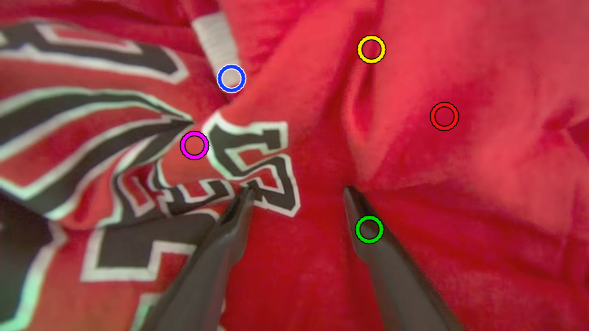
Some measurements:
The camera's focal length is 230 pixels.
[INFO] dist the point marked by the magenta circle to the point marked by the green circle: 6.6 centimetres
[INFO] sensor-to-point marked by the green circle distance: 7.7 centimetres
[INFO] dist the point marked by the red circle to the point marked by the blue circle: 7.5 centimetres
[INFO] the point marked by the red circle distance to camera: 7.6 centimetres
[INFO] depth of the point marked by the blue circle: 7.7 centimetres
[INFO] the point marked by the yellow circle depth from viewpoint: 7.4 centimetres
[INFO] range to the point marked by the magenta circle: 7.5 centimetres
